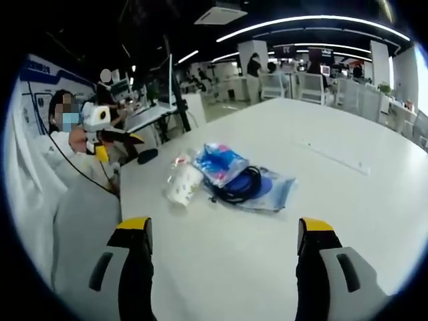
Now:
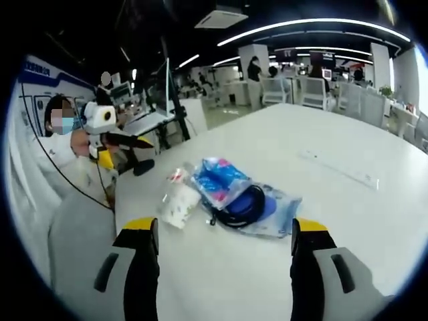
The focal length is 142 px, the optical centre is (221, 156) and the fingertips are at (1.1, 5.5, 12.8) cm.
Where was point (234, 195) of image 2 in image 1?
[233, 174]
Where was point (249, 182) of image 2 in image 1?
[247, 163]
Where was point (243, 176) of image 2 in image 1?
[241, 158]
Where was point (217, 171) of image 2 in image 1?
[218, 154]
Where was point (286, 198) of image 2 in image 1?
[281, 179]
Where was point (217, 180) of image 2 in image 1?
[217, 162]
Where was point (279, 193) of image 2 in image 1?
[275, 174]
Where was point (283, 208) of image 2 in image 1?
[278, 186]
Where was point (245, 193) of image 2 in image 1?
[243, 174]
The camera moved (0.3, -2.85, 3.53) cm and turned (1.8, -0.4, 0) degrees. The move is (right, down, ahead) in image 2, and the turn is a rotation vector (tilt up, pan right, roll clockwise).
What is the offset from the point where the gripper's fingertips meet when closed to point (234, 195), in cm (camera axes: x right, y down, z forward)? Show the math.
In image 1: (233, 174)
Lens distortion: too large to triangulate
Depth by eye ≈ 27.4 cm
Right of the camera ≈ 2.6 cm
Down from the camera ≈ 7.7 cm
From the fingertips = (right, down, depth) - fingertips = (2.6, 7.7, 27.4) - (1.1, 5.5, 12.8) = (1.5, 2.2, 14.6) cm
Between the fingers? no
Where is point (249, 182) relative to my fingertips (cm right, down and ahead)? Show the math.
In image 1: (247, 163)
Lens distortion: small
Corrected for the turn = (247, 163) rotated by (-1.8, 0.4, 0) degrees = (248, 167)
Disparity in y = 167 - 182 = -15 px
Pixels from centre = 167 - 156 = 11 px
Depth = (focal length × move down - pixels from centre × move ahead) / disparity = (142 × (-2.85) - 11 × 3.53) / (-15) = (-404.7 - 38.83) / (-15) = -443.53 / (-15) = 29.6 cm
Right of the camera ≈ 6.2 cm
Down from the camera ≈ 5.4 cm
From the fingertips = (right, down, depth) - fingertips = (6.2, 5.4, 29.6) - (1.1, 5.5, 12.8) = (5.1, -0.1, 16.8) cm
Between the fingers? no
